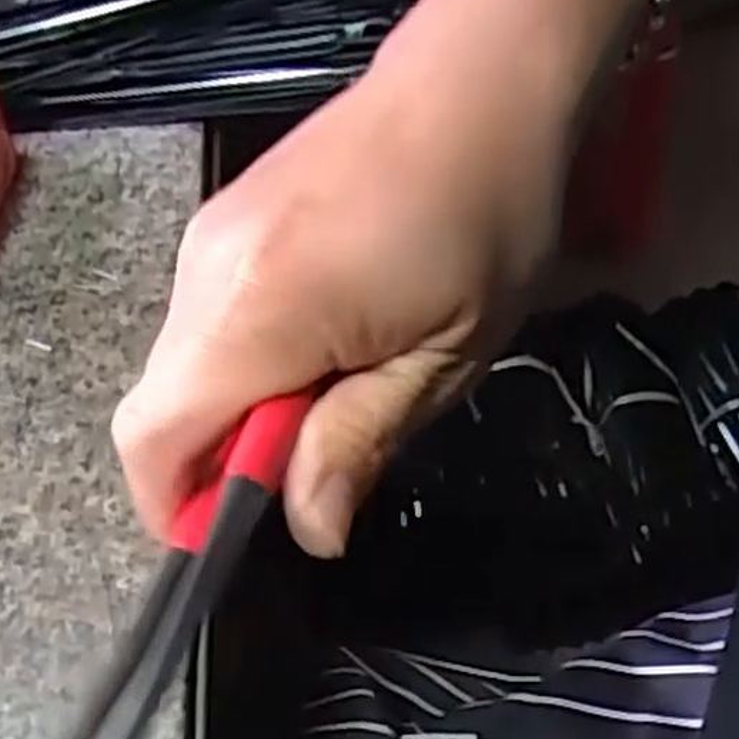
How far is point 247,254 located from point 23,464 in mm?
210

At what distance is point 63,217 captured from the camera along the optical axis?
441mm

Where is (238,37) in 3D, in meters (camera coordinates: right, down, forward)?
(-0.060, -0.147, 0.473)

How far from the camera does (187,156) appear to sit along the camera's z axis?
0.463 metres

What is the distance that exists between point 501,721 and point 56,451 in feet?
0.740

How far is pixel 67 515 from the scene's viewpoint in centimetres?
35.4

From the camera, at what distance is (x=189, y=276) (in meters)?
0.205

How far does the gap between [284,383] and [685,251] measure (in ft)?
3.502

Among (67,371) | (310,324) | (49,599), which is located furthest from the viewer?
(67,371)

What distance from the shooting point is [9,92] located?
467mm

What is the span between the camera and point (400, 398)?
20.2 cm

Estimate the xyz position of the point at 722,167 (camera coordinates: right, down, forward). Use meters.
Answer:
(0.351, -0.199, 1.101)

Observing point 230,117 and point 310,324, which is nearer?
point 310,324

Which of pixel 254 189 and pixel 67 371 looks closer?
pixel 254 189

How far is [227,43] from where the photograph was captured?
0.473m

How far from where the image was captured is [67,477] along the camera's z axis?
0.363 meters

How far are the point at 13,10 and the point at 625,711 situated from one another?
414 millimetres

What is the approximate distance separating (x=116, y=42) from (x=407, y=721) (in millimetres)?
329

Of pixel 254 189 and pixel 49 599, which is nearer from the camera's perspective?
pixel 254 189

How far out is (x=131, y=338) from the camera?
0.402 metres

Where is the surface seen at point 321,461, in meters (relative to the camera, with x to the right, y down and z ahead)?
(-0.009, 0.017, 0.189)

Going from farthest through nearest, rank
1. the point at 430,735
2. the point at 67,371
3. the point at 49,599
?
the point at 430,735 > the point at 67,371 > the point at 49,599

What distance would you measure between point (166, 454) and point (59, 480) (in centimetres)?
18.5
